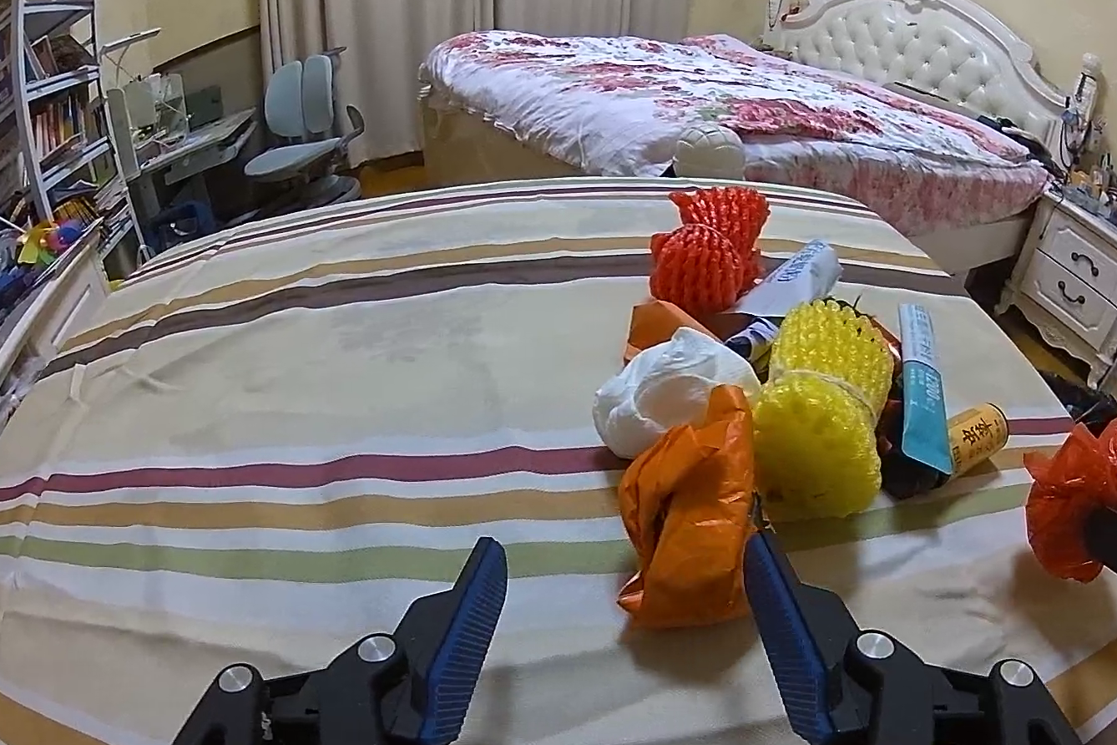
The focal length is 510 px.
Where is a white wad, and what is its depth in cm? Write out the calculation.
Position in the image: (672, 402)
Edges: (595, 424), (733, 351)
Size in pixels = sqrt((733 - 595)^2 + (424 - 351)^2) = 156 px
Actual size ≈ 5.3 cm
Distance = focal length * actual size / size in pixels = 510 * 5.3 / 156 = 17.3 cm
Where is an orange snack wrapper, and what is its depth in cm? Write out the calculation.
Position in the image: (688, 528)
Edges: (685, 424), (687, 627)
Size in pixels = sqrt((687 - 685)^2 + (627 - 424)^2) = 203 px
Actual size ≈ 5.4 cm
Distance = focal length * actual size / size in pixels = 510 * 5.4 / 203 = 13.6 cm
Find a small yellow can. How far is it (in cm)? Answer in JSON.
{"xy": [978, 435], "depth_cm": 17.2}
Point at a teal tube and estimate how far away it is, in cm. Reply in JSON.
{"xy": [922, 381], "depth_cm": 17.6}
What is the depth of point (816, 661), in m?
0.07
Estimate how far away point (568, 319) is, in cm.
24.5
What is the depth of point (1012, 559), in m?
0.15
